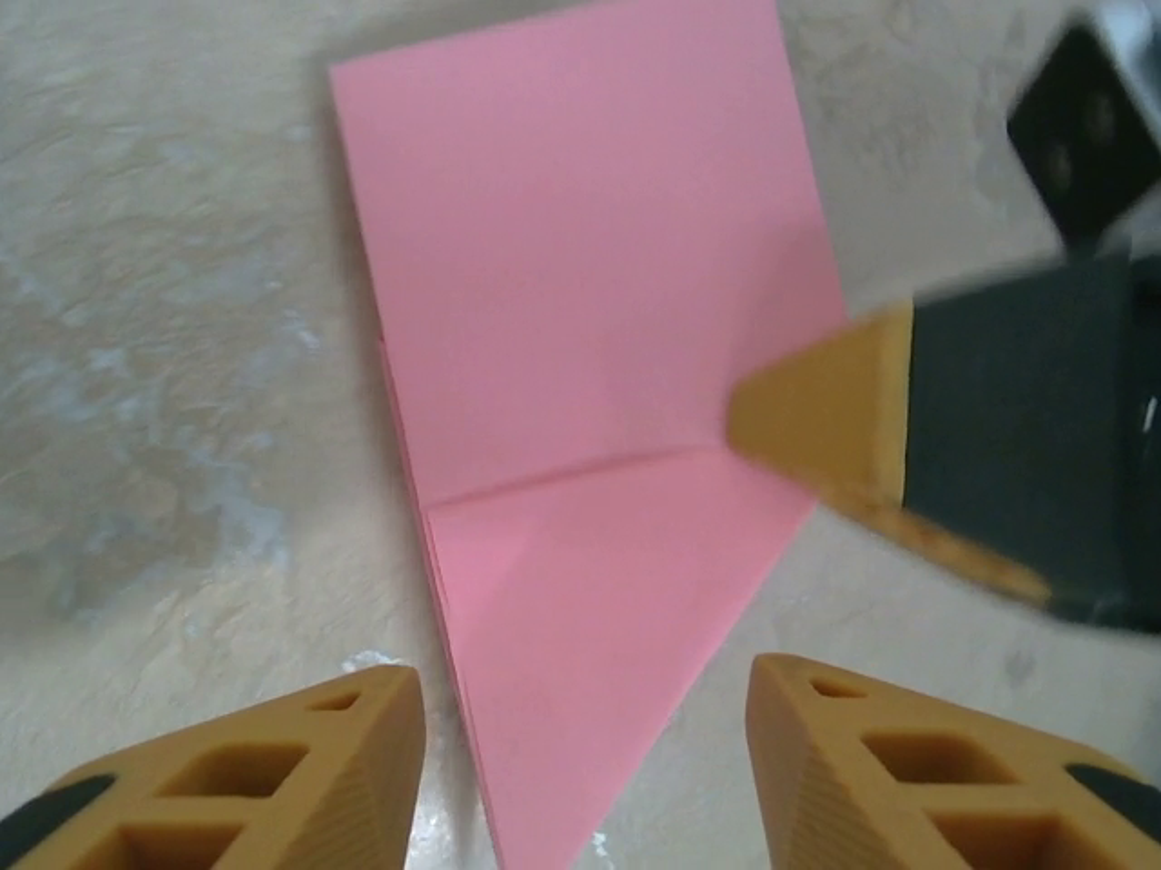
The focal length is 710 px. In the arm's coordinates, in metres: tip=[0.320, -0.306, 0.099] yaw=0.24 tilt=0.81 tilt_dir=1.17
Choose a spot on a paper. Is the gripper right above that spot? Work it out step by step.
Paper: pixel (581, 347)
Going straight down, the gripper lands at: (390, 628)
Error right in the image ≈ 0.025 m
Error up in the image ≈ 0.061 m
Image right, in the arm's axes = (cos(yaw), sin(yaw)) = (cos(0.24), sin(0.24)) = (0.971, 0.238)
Image up, in the arm's axes = (-sin(yaw), cos(yaw)) = (-0.238, 0.971)
Move = error right × image right + error up × image up = 0.025 × (0.971, 0.238) + 0.061 × (-0.238, 0.971) = (0.010, 0.065) m
Goal = tip + move = (0.320, -0.306) + (0.010, 0.065) = (0.330, -0.241) m
Length of the move = √(0.010² + 0.065²) = 0.066 m
Lined up (within 0.02 m)? 0.066 ≥ 0.02, so no
